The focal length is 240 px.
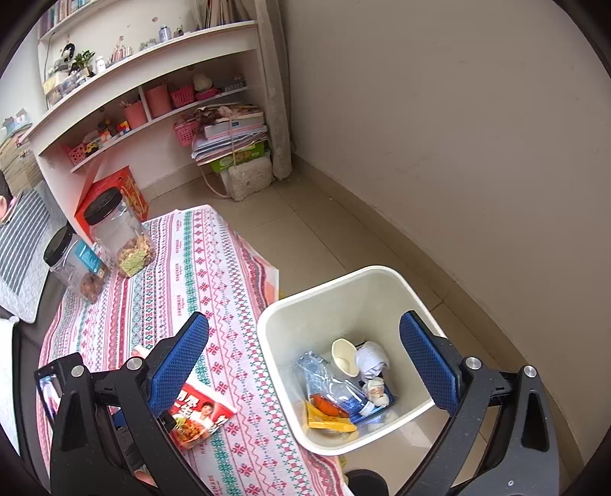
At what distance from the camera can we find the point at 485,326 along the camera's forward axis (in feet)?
1.423

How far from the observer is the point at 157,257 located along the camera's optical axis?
1.381 feet

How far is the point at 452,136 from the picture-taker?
1.202 feet

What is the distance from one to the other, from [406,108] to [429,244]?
345 millimetres

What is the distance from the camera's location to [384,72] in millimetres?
426

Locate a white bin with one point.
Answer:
(335, 278)

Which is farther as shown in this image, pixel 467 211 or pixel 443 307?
pixel 443 307

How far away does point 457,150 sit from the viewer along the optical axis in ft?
1.224

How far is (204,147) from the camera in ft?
2.658

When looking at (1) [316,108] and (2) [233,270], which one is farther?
(1) [316,108]

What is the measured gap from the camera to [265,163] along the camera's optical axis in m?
0.952

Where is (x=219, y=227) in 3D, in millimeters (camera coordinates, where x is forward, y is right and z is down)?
(488, -187, -46)

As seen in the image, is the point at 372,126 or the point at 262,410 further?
the point at 372,126

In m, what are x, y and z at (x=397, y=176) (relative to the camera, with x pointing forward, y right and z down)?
(0.568, 0.243, -0.193)

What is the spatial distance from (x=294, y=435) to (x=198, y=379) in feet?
0.475

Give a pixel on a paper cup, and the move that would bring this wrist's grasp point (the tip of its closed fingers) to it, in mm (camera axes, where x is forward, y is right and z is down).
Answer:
(345,357), offset (302, 79, 180)

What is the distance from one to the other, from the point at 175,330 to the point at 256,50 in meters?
0.927

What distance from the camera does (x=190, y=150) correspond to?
110.9 cm

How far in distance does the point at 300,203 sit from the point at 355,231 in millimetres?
261
